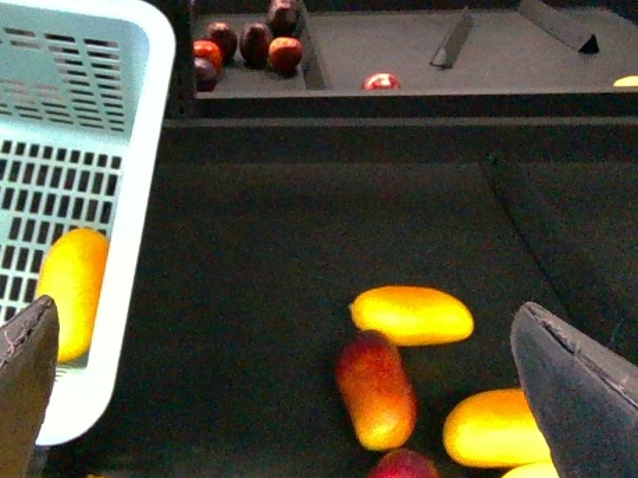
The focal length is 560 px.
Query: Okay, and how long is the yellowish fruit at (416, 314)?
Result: approx. 124 mm
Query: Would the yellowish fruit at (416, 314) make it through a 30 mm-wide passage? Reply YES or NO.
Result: NO
